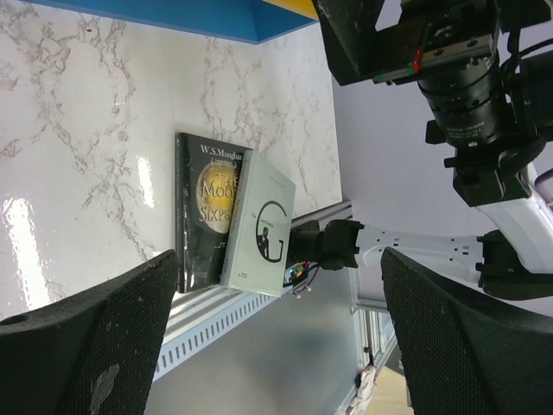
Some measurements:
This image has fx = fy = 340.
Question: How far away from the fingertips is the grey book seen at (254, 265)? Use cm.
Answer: 39.5 cm

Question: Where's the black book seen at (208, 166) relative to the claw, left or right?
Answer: left

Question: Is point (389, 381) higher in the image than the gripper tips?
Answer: no

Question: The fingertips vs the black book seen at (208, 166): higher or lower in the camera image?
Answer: lower

